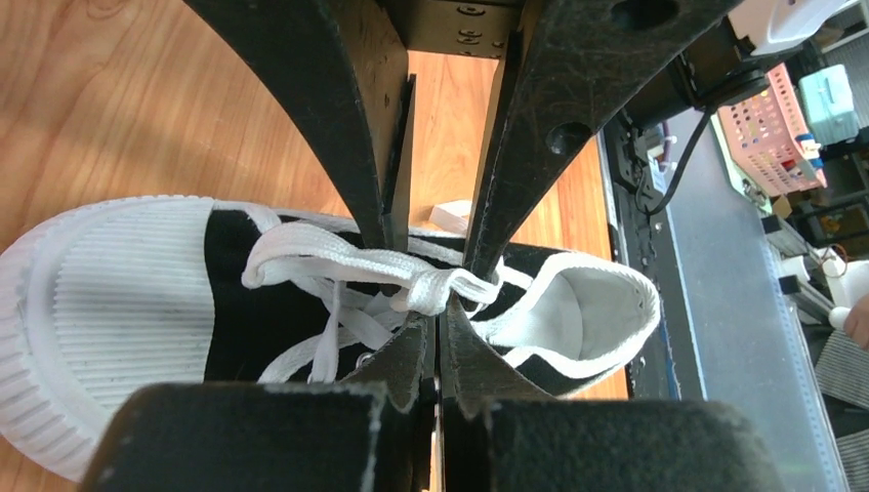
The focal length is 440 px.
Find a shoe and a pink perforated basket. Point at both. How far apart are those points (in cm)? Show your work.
Shoe: pixel (164, 289), depth: about 11.9 cm
Pink perforated basket: pixel (764, 122), depth: about 70.5 cm
Offset in the image plane: about 63.2 cm
Depth offset = 70.5 - 11.9 = 58.6 cm
Straight-line distance = sqrt(offset in the image plane^2 + depth offset^2) = sqrt(63.2^2 + 58.6^2) = 86.2 cm
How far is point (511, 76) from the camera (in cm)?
7.8
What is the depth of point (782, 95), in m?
0.704
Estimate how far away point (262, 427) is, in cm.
3.2
